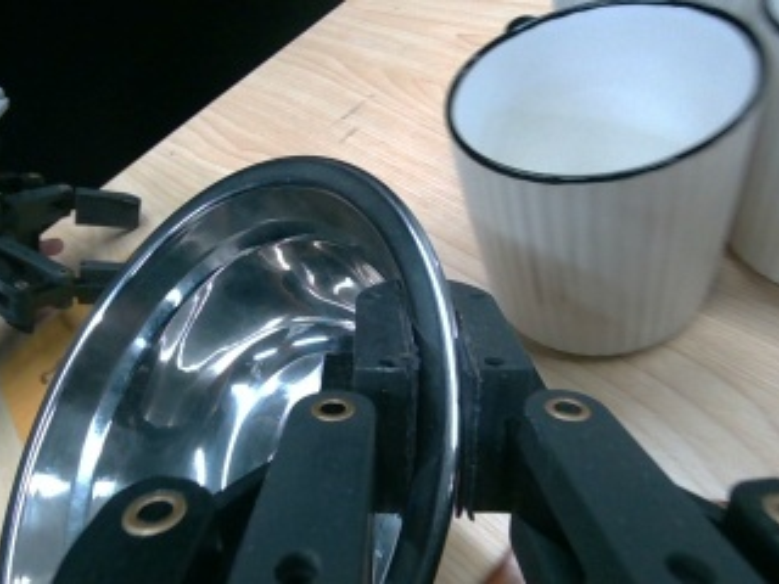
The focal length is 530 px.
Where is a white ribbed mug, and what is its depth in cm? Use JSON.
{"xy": [602, 105], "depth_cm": 19.2}
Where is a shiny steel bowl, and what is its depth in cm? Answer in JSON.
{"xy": [220, 317], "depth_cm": 17.7}
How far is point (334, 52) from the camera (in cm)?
43.2
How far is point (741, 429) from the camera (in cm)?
17.1
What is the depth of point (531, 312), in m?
0.193
